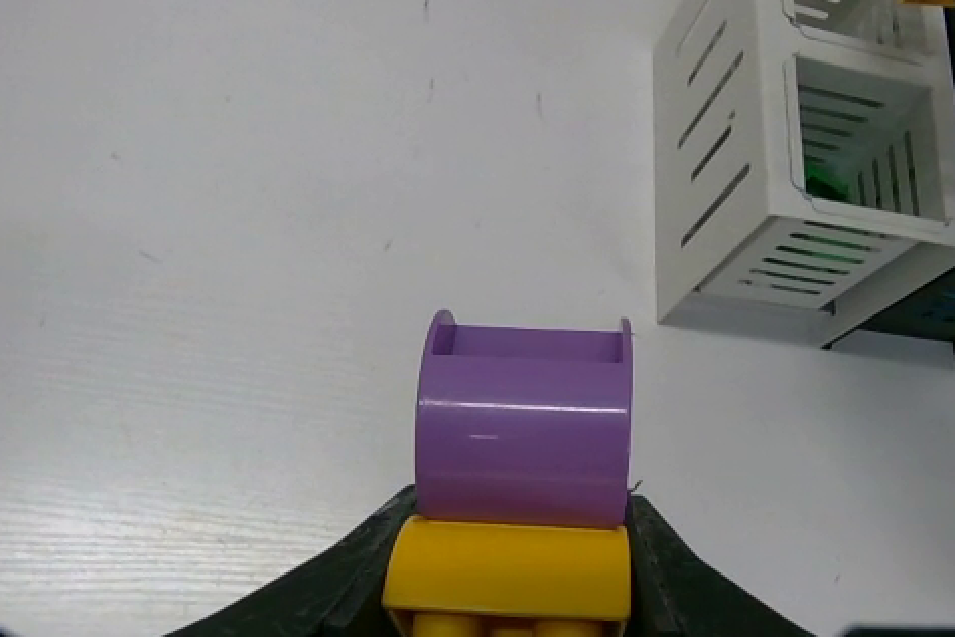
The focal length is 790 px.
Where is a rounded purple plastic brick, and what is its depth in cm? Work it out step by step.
Position in the image: (524, 410)
Opposite edges: (418, 414), (629, 425)
Span in pixels = √((629 - 418)² + (425 - 414)²) = 211 px
Actual span ≈ 3.0 cm
Depth = focal length · actual span / span in pixels = 790 · 3.0 / 211 = 11.2 cm
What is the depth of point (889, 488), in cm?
46.8
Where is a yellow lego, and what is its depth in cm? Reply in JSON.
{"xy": [510, 613], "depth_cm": 10.8}
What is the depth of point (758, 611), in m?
0.088
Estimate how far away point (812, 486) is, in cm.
45.4
